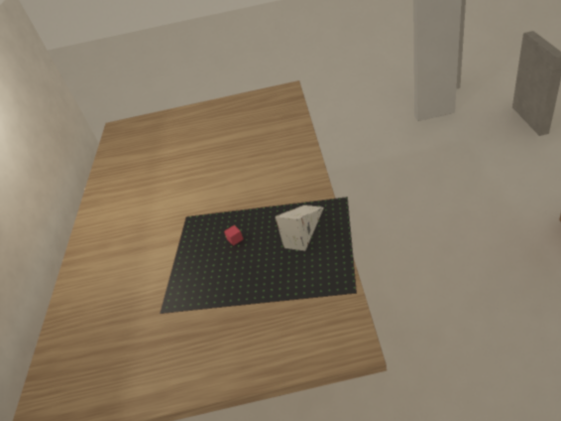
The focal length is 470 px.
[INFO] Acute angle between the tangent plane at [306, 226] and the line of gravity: 0°
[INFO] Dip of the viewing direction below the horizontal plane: 41°
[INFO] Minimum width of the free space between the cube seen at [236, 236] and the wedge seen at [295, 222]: 11.3 centimetres
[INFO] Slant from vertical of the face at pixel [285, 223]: 1°
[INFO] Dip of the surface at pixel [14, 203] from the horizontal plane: 90°
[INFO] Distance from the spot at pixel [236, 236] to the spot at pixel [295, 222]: 18.2 centimetres
